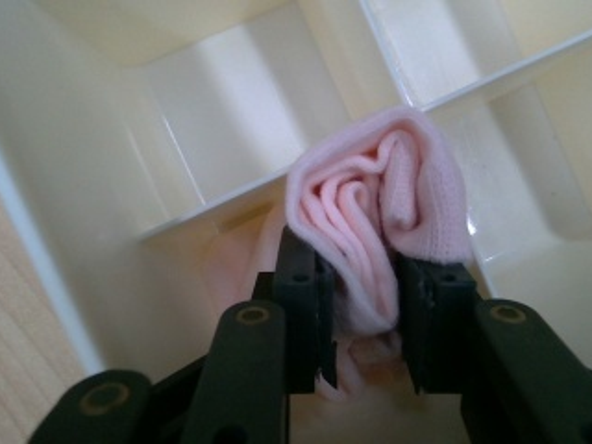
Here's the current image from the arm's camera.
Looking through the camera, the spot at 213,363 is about 5.9 centimeters away.
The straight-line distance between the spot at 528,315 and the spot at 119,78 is 13.3 centimeters.
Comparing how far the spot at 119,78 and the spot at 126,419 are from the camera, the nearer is the spot at 126,419.
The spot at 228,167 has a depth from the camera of 13.3 centimeters.
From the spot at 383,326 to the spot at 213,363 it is 4.4 centimeters.
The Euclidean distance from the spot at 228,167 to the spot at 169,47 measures 4.3 centimeters.
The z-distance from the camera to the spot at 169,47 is 13.1 centimeters.
